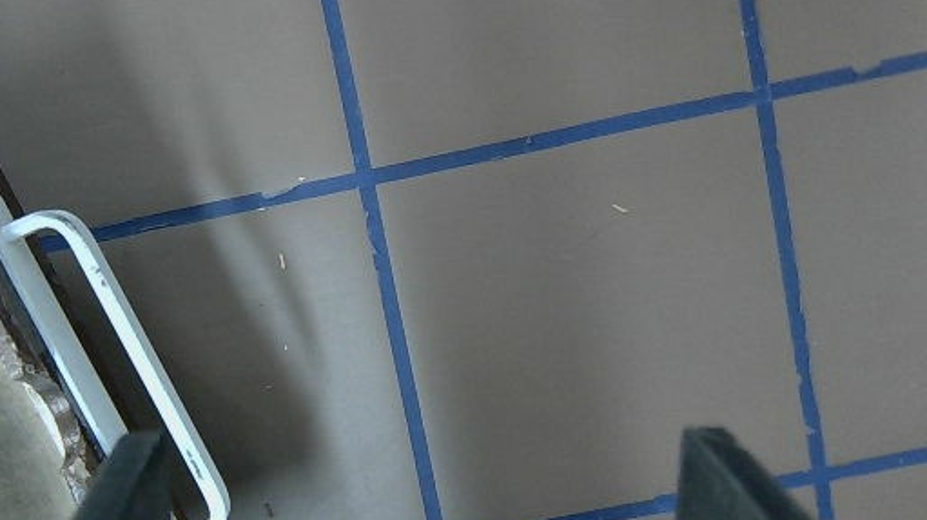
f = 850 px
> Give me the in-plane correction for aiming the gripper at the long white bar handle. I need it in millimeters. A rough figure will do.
168 mm left and 2 mm up.
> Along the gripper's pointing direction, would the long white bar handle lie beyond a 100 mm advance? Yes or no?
Yes.
